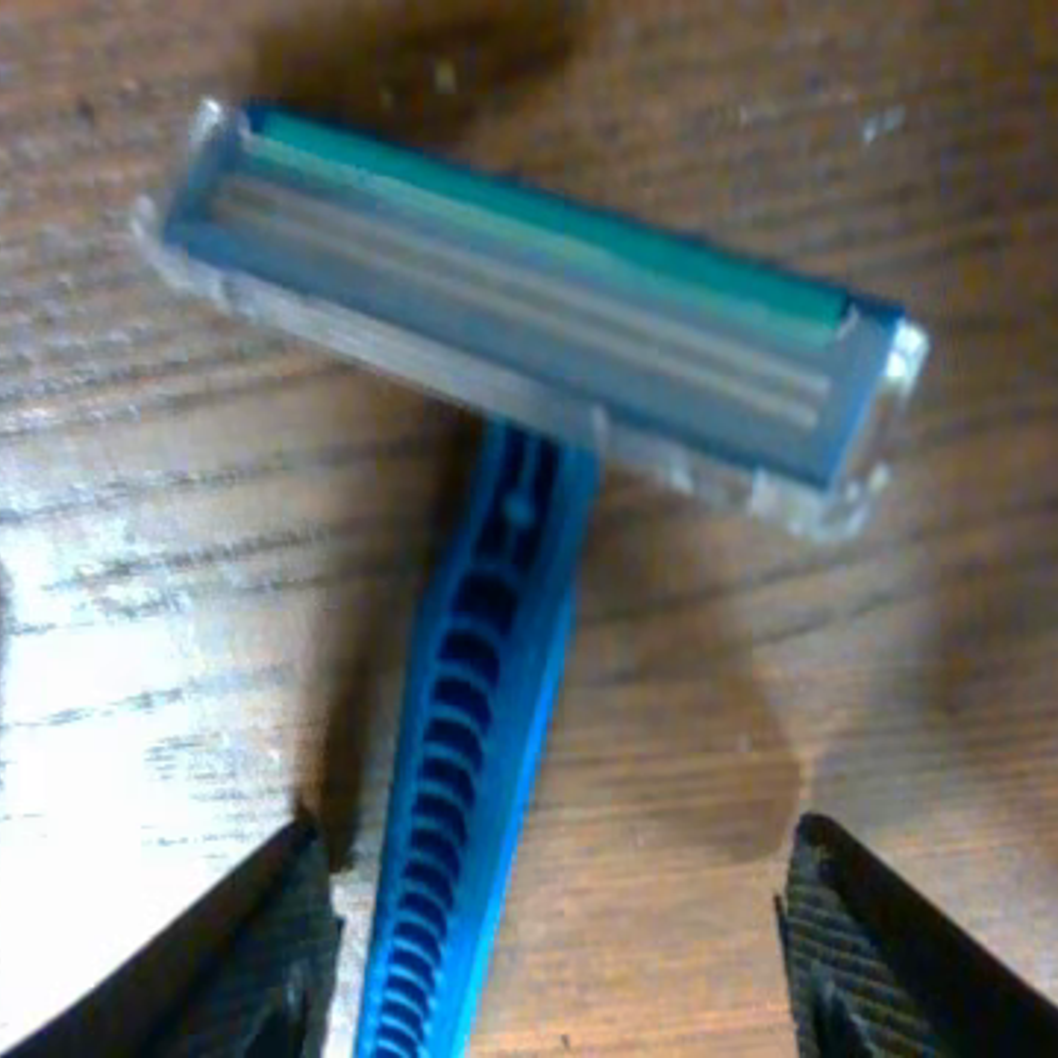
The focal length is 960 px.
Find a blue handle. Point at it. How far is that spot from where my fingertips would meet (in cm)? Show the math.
Where the fingertips would meet: at (557, 869), depth ≈ 9.5 cm
Blue handle: at (501, 598), depth ≈ 7.5 cm
Forward = object depth - fingertip depth = 7.5 - 9.5 = -2.0 cm
Right of the fingertips ≈ -0.4 cm
Down from the fingertips ≈ -2.8 cm
Straight-line distance = √(forward² + right² + down²) = √((-2.0)² + (-0.4)² + (-2.8)²) = 3.5 cm
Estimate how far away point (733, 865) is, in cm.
10.2
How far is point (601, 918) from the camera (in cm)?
10.6
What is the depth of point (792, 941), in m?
0.093
